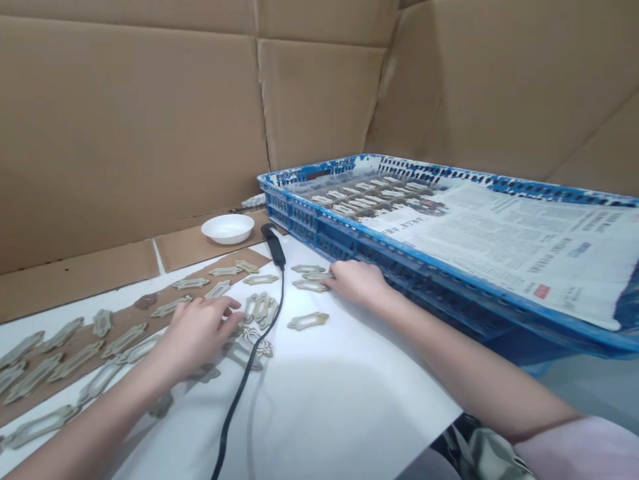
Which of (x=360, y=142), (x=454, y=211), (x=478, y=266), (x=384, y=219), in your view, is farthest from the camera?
(x=360, y=142)

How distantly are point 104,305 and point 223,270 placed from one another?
20.3cm

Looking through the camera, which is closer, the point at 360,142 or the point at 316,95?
the point at 316,95

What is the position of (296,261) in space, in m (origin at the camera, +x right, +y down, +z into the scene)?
(-0.049, 0.058, 0.421)

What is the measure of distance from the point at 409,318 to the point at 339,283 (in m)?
0.095

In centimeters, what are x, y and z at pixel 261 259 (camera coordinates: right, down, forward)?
(-12.1, 5.2, 41.9)

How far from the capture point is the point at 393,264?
13.19 inches

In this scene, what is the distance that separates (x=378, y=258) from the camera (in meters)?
0.346

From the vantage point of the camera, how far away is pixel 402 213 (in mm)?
436

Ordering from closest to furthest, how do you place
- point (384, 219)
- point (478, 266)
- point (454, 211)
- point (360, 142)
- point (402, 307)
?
point (402, 307) < point (478, 266) < point (384, 219) < point (454, 211) < point (360, 142)

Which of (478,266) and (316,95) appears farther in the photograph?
(316,95)

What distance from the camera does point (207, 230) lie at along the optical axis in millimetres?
425

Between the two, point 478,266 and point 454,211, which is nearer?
point 478,266

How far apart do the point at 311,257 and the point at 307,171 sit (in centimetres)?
34.1

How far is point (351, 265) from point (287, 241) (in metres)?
0.219

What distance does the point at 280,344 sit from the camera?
0.912 ft

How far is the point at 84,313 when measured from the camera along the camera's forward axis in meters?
0.275

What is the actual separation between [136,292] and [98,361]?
136 millimetres

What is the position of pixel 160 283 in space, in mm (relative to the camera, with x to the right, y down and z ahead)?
(-291, 106, 341)

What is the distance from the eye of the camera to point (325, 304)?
0.339m

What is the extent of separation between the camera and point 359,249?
35.5 cm

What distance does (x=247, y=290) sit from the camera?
0.346 metres

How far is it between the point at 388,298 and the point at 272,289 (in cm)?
18.1
